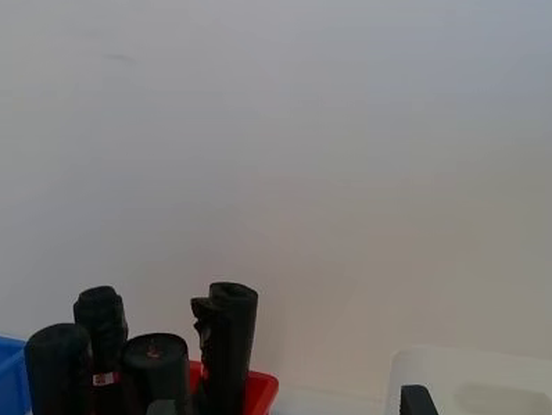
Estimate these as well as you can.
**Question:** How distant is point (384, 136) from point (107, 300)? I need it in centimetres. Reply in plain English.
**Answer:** The segment joining point (107, 300) and point (384, 136) has a length of 28.6 cm.

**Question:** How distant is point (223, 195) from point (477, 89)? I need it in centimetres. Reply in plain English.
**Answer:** The segment joining point (477, 89) and point (223, 195) has a length of 26.3 cm.

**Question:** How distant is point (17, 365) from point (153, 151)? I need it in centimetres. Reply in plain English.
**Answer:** The segment joining point (153, 151) and point (17, 365) has a length of 25.3 cm.

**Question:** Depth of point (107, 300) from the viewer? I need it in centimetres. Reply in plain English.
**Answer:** Seen from the camera, point (107, 300) lies at a depth of 44.3 cm.

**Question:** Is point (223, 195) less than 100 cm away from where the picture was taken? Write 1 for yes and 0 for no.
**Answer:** 1

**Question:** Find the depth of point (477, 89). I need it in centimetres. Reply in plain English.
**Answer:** The estimated depth of point (477, 89) from the camera is 47.8 cm.

